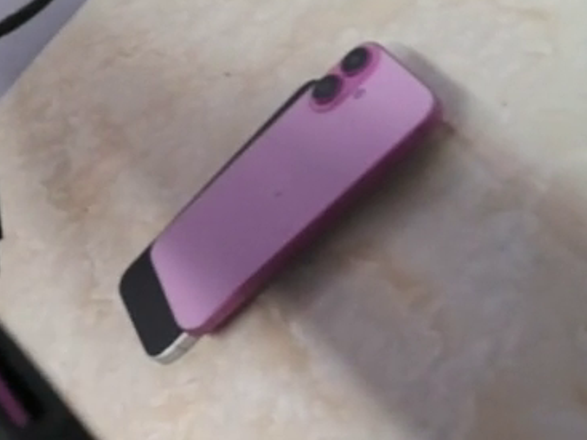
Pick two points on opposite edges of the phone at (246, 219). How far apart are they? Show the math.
Real size ≈ 17.1 cm
Endpoints: (134, 326), (406, 70)
Apparent size = sqrt((406 - 134)^2 + (326 - 70)^2) = 374 px
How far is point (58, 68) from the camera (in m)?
0.624
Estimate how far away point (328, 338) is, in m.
0.318
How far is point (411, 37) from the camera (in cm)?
36.4
